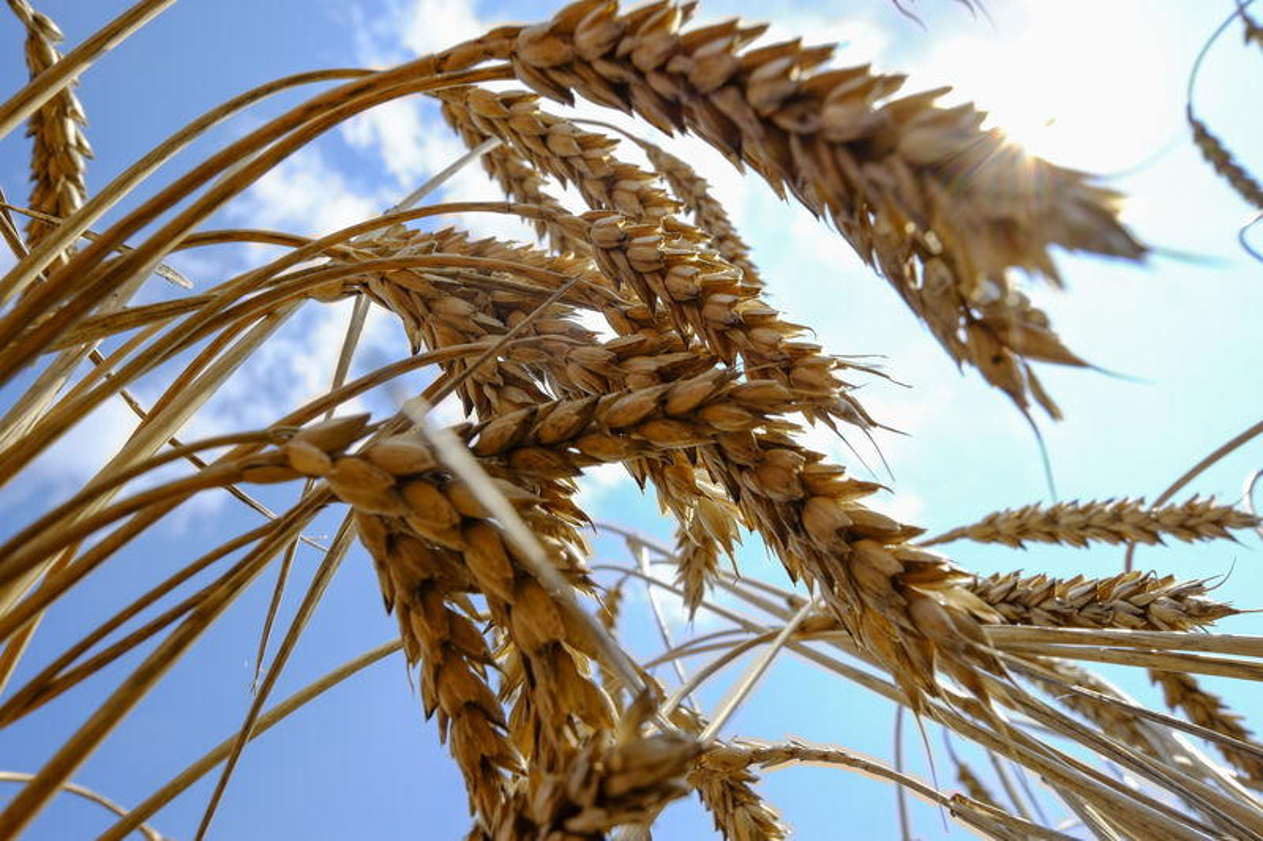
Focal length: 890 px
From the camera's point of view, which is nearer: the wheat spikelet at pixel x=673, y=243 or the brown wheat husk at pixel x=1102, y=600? wheat spikelet
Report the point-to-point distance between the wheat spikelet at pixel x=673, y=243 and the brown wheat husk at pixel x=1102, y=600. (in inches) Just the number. 5.4
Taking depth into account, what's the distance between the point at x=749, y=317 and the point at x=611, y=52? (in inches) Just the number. 1.9
